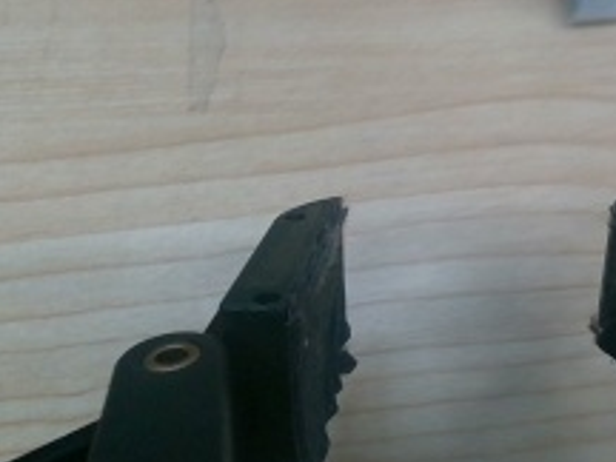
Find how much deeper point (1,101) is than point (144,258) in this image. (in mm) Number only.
28
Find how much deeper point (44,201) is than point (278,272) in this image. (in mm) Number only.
65
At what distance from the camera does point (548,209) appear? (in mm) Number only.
127
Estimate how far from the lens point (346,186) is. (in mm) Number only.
136
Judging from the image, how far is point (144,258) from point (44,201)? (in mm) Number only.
28
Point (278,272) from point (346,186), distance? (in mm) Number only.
59
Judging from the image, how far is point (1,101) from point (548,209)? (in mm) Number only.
131
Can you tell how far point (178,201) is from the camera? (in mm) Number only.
140
